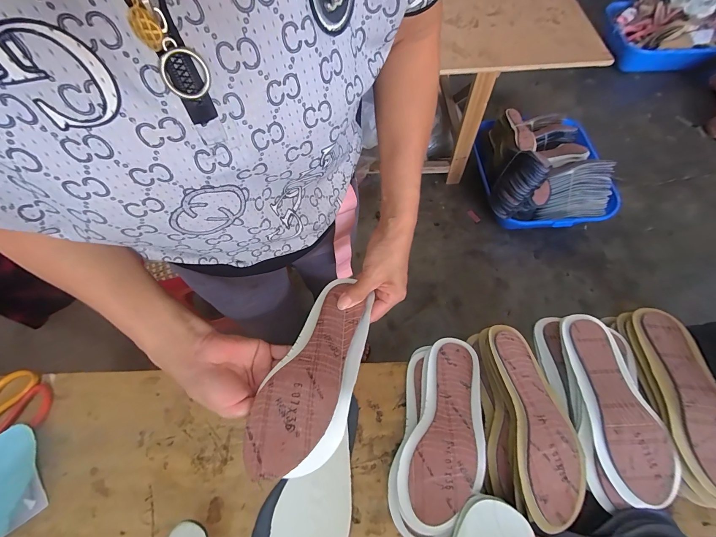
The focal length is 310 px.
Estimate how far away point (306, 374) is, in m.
0.325
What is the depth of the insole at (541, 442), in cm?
39.9
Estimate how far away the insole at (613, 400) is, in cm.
41.0
